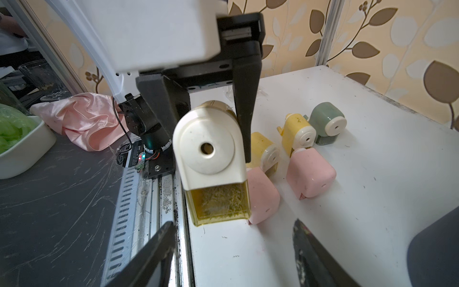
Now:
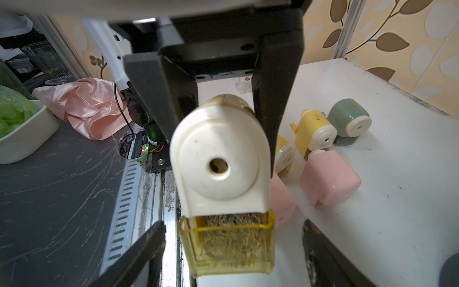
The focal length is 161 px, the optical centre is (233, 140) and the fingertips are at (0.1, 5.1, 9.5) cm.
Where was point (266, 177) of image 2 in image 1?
[241, 155]
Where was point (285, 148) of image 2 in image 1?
[270, 148]
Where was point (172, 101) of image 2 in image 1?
[171, 107]
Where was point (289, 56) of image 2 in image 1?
[251, 72]
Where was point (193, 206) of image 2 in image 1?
[190, 181]
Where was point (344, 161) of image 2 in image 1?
[321, 156]
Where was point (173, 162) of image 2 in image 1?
[175, 148]
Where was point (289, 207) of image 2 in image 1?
[274, 199]
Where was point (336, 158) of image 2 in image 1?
[314, 155]
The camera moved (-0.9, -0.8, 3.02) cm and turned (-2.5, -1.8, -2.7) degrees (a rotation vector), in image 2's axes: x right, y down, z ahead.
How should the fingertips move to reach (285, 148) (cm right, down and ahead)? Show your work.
Same point in image 1: (270, 148)
Lens distortion: small
Corrected for the turn = (270, 148) rotated by (2.5, 1.8, 2.7) degrees = (275, 143)
Parallax in x = 275 - 285 = -10 px
Pixels from centre = 275 - 233 = 42 px
Depth = (focal length * move right - pixels from centre * move ahead) / parallax = (161 * (-0.9) - 42 * 3.02) / (-10) = (-144.9 - 126.84) / (-10) = -271.74 / (-10) = 27.2 cm
Right of the camera ~ 8.8 cm
Down from the camera ~ 1.2 cm
From the fingertips = (right, down, depth) - fingertips = (8.8, 1.2, 27.2) - (0.1, 5.1, 9.5) = (8.7, -3.9, 17.7) cm
Would closing now pinch that exact spot? no
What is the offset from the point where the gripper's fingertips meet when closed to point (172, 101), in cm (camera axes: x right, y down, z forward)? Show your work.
Same point in image 1: (171, 107)
Lens distortion: small
Corrected for the turn = (171, 107) rotated by (2.5, 1.8, 2.7) degrees = (178, 97)
Parallax in x = 178 - 172 = 6 px, too small to triangulate
Depth ~ 9.1 cm
Right of the camera = (x - centre x) * depth / focal length = (172 - 233) * 9.1 / 161 = -3.4 cm
Down from the camera = (y - centre y) * depth / focal length = (101 - 140) * 9.1 / 161 = -2.2 cm
From the fingertips = (right, down, depth) - fingertips = (-3.4, -2.2, 9.1) - (0.1, 5.1, 9.5) = (-3.5, -7.3, -0.4) cm
Would closing now pinch that exact spot? no
